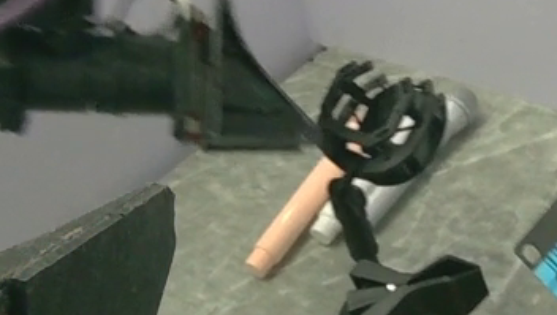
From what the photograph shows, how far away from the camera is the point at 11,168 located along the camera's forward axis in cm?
84.9

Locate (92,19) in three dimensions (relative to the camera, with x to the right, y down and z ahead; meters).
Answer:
(-0.117, -0.089, 0.462)

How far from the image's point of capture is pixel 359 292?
39.9 centimetres

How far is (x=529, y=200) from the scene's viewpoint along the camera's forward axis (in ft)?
2.268

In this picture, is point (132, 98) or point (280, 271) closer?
point (132, 98)

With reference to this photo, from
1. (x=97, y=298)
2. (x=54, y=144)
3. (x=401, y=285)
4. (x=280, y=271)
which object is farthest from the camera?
(x=54, y=144)

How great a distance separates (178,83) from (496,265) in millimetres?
364

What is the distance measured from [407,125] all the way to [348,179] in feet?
0.195

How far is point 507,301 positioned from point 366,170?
0.219 meters

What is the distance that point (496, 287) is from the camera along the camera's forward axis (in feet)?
2.067

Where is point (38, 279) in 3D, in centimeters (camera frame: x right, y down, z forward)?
(-3.3, 1.7, 10.4)

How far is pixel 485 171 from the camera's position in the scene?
2.435 ft

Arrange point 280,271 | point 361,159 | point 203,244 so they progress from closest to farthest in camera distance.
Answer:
point 361,159 < point 280,271 < point 203,244

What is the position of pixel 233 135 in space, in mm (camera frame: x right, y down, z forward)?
(-28, -15, 475)

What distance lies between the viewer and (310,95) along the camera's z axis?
0.968 metres

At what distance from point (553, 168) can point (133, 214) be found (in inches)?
26.06

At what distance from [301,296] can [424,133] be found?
0.271 m

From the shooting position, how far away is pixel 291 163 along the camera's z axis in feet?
2.850

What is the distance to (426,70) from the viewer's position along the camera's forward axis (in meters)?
0.925

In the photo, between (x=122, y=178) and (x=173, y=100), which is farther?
(x=122, y=178)

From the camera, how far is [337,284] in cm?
70.0

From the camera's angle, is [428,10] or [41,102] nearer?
[41,102]

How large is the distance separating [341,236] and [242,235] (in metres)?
0.119
